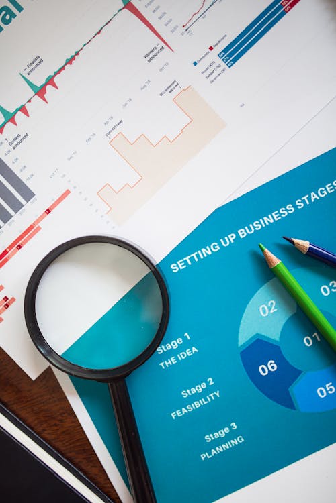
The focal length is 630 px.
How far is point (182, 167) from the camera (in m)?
0.28
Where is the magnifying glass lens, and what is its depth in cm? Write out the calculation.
Location: (98, 305)
Edge pixels: (55, 259), (142, 351)
Size in pixels = sqrt((142 - 55)^2 + (351 - 259)^2) = 127 px
True size ≈ 5.4 cm
Depth = focal length * true size / size in pixels = 630 * 5.4 / 127 = 26.8 cm
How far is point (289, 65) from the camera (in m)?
0.28
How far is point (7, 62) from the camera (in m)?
0.28
